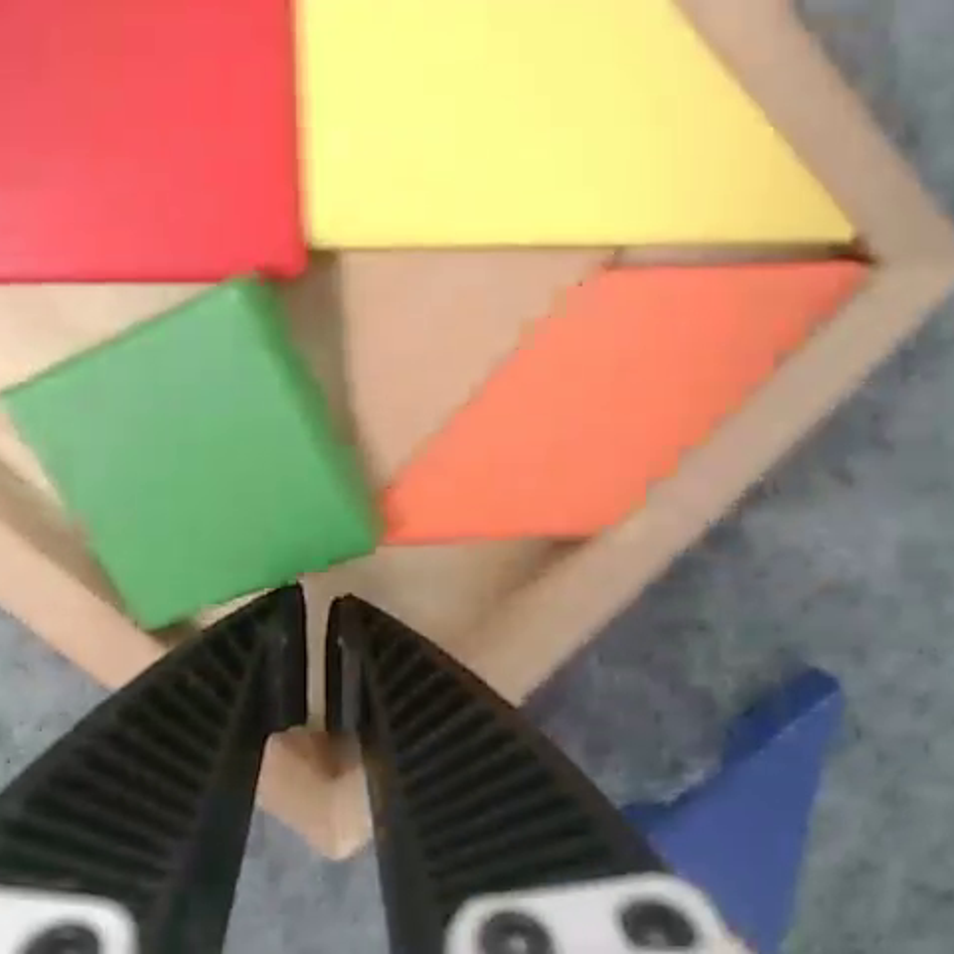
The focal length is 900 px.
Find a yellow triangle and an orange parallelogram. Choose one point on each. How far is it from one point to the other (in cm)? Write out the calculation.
Yellow triangle: pixel (519, 120), depth ≈ 10.5 cm
Orange parallelogram: pixel (619, 398), depth ≈ 11.5 cm
Offset in the image plane ≈ 3.5 cm
Depth offset = 11.5 - 10.5 = 1.0 cm
Total distance = √(offset in the image plane² + depth offset²) = √(3.5² + 1.0²) = 3.6 cm
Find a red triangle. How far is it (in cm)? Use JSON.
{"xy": [84, 140], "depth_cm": 10.4}
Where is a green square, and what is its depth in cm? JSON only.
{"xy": [191, 448], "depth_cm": 11.0}
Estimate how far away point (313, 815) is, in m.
0.126
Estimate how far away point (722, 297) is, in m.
0.112
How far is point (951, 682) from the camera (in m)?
0.139
